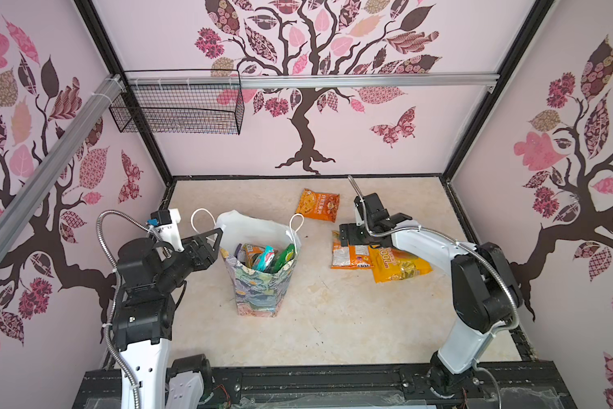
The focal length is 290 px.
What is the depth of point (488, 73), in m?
0.950
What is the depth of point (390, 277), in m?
0.934
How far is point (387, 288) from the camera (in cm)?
92.8
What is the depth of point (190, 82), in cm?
92.0
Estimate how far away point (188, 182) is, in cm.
123.3
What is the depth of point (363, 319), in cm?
86.7
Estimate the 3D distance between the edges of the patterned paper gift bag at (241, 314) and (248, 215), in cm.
29.2
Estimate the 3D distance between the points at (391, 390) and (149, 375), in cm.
60.4
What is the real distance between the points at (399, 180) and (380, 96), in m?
0.365
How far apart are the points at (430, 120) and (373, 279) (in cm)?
63.9
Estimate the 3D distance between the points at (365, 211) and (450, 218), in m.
0.539
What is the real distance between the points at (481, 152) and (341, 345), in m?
0.875
